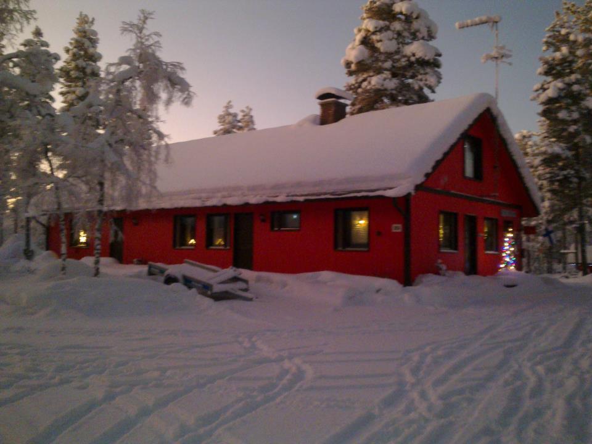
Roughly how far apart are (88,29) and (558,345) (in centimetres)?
3362

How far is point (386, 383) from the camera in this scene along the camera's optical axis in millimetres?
5637

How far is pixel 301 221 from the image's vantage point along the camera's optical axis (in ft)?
51.2

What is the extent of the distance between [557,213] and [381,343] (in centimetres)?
2546

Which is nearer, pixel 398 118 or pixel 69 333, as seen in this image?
pixel 69 333

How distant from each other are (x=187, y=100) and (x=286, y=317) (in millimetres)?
6301

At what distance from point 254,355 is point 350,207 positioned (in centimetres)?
850

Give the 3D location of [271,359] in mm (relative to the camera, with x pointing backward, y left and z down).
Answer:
(-6629, 322, 1771)

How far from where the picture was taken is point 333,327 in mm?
9102

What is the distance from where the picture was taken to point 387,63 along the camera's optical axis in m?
29.1

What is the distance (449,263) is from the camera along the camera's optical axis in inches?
635

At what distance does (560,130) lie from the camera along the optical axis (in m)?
26.3

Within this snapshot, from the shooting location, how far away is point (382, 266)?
46.4 feet

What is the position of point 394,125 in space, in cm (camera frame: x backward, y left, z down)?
(-1720, -330, -323)

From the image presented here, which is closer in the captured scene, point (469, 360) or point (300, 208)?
point (469, 360)

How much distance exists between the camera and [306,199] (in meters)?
14.4

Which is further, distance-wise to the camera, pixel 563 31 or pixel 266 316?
pixel 563 31

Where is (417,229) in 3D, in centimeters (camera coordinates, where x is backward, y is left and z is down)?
(-1441, -342, 22)

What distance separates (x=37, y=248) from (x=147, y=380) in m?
18.6

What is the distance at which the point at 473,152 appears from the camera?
1814cm

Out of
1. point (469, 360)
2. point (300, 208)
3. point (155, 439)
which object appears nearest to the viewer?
point (155, 439)

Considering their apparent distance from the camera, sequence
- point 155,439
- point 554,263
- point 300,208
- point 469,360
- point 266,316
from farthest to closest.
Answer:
point 554,263 > point 300,208 > point 266,316 > point 469,360 > point 155,439

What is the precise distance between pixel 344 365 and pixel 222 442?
2.68m
